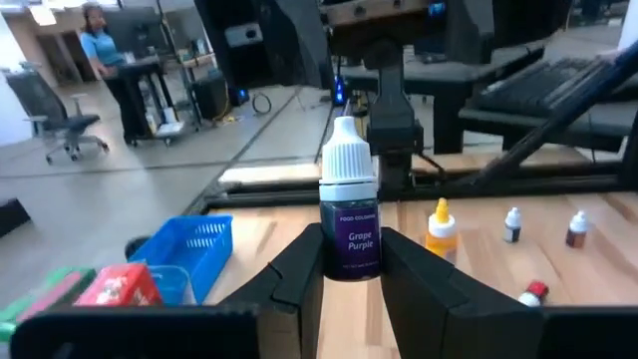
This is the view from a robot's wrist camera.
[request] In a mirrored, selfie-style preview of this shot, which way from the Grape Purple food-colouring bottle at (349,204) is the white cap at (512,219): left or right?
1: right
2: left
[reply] 2
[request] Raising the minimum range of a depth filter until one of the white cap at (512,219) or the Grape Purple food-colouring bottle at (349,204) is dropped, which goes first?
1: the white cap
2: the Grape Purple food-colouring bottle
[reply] 2
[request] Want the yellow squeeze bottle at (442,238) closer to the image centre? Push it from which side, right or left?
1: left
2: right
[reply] 2
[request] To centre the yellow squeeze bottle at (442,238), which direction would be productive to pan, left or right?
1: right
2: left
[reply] 1
